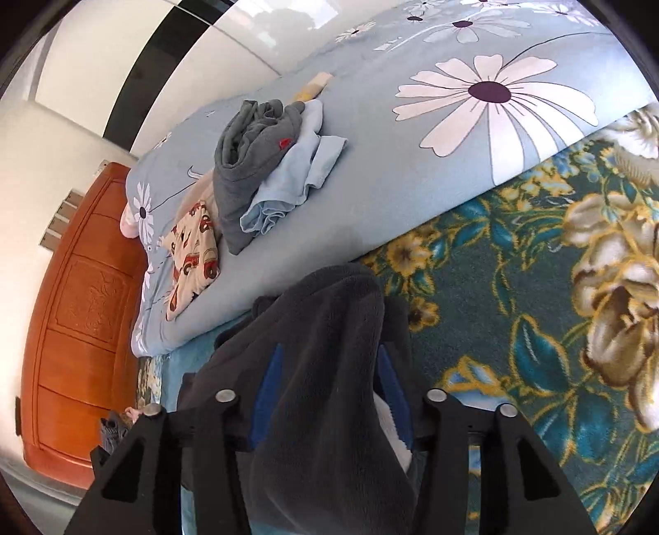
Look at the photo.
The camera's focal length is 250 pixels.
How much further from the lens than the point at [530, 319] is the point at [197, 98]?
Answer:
91.2 cm.
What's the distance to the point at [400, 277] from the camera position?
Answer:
21.7 cm.
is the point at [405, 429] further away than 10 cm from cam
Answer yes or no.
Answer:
No.
